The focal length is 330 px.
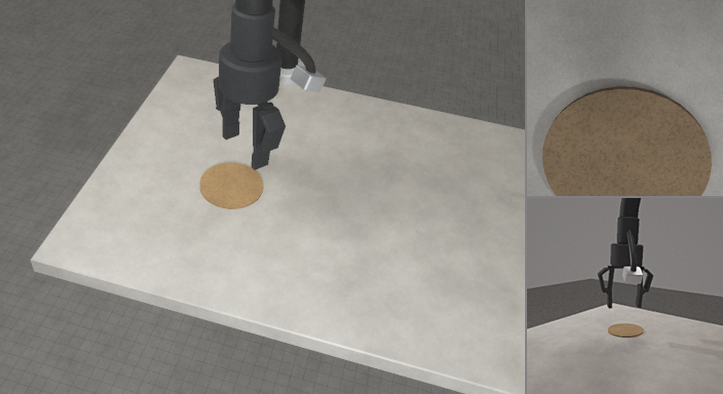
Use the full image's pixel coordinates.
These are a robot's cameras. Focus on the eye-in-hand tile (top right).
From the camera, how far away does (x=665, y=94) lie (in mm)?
170

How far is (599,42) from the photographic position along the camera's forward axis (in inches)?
6.38

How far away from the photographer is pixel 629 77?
168 millimetres

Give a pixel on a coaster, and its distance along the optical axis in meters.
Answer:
(627,159), 0.182 meters

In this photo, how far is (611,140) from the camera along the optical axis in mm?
178
